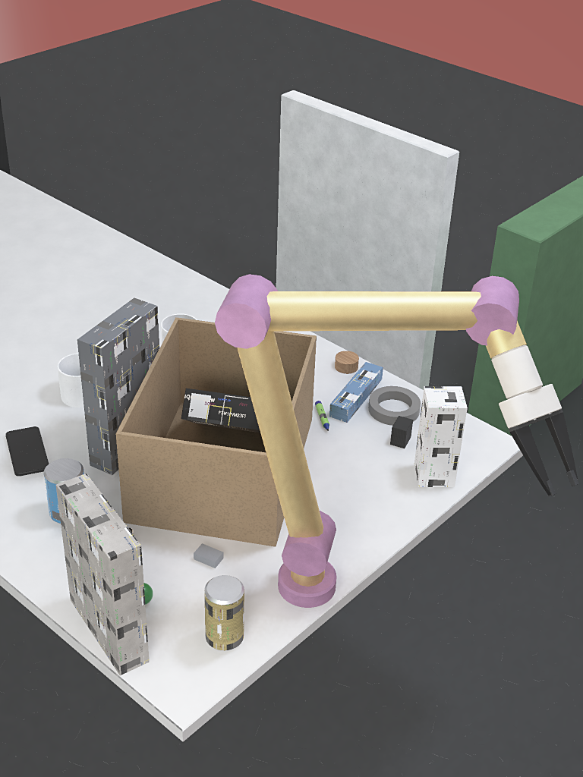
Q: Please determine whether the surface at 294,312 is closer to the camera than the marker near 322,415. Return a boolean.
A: true
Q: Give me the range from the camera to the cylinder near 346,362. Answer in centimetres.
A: 251
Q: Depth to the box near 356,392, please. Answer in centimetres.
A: 241
